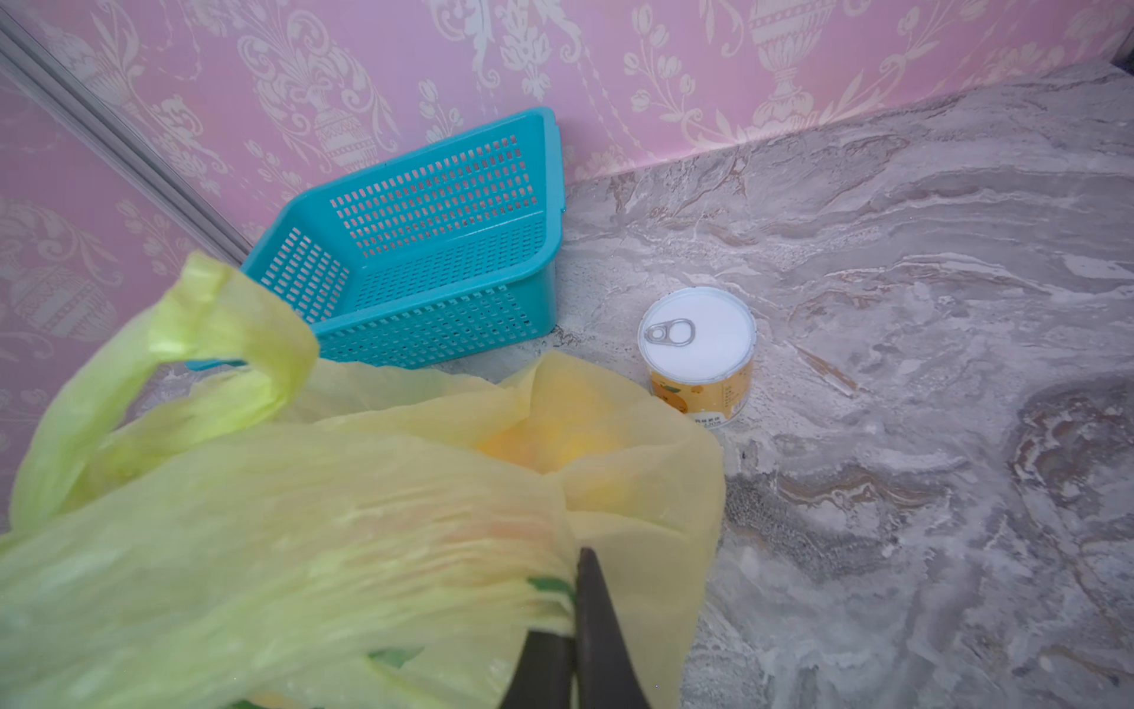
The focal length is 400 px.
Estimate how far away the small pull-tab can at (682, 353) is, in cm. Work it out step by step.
True span ≈ 7.0 cm
Edges: (639, 349), (752, 360)
Span in pixels = √((752 − 639)² + (360 − 349)²) = 114 px
Depth = focal length × true span / span in pixels = 400 × 7.0 / 114 = 24.6 cm
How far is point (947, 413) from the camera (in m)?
0.250
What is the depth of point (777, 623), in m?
0.216
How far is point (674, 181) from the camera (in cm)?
46.9
